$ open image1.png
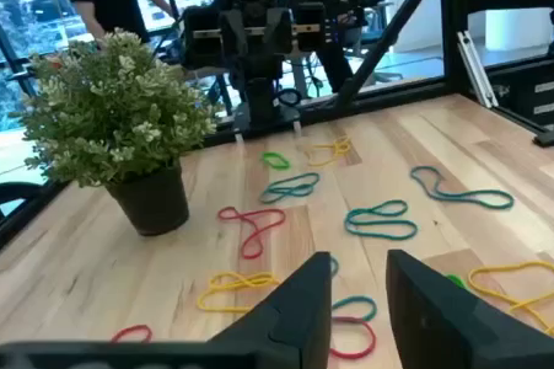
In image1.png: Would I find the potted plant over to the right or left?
left
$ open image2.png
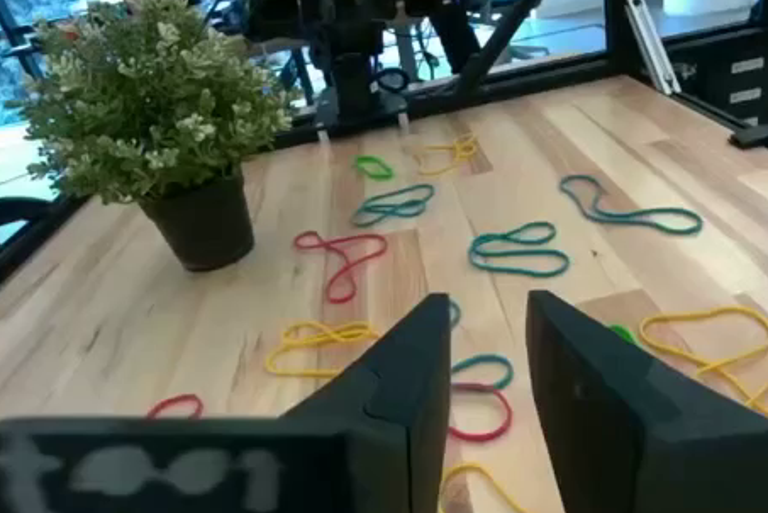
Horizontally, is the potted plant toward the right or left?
left
